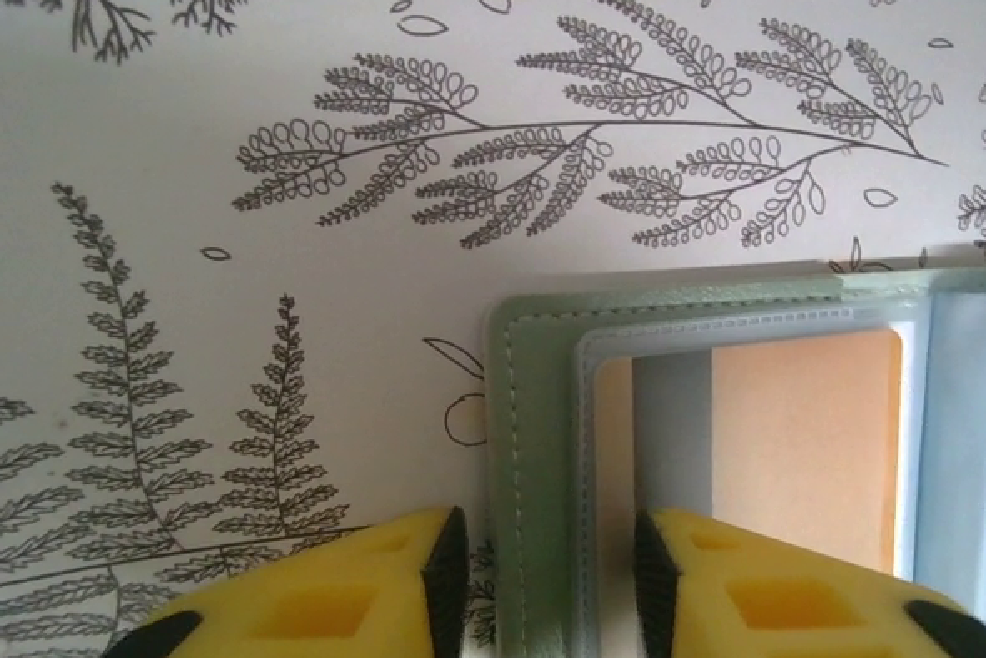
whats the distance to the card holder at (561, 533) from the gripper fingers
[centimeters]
0.2 cm
